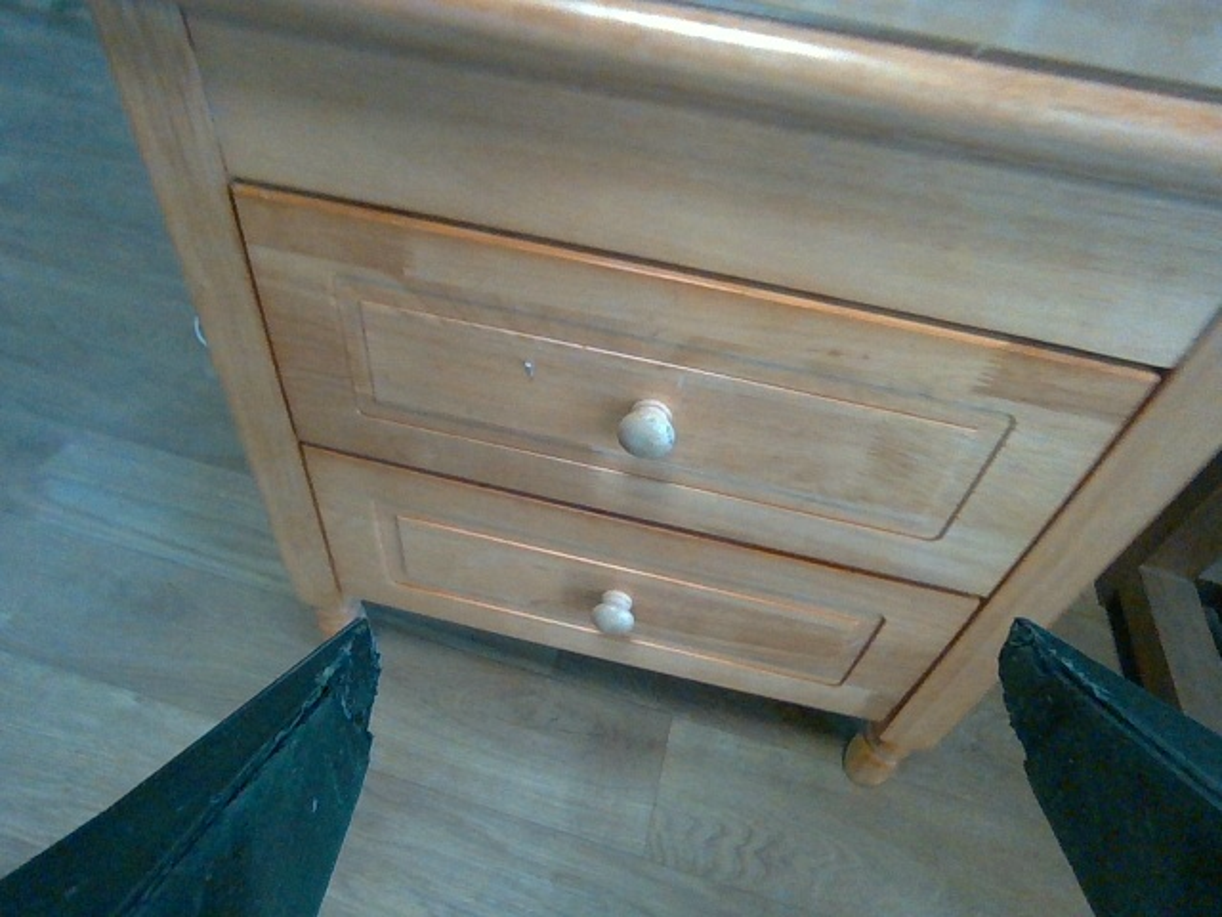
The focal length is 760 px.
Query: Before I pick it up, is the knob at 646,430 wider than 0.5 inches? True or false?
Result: true
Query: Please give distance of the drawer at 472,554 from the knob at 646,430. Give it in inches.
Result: roughly 6.7 inches
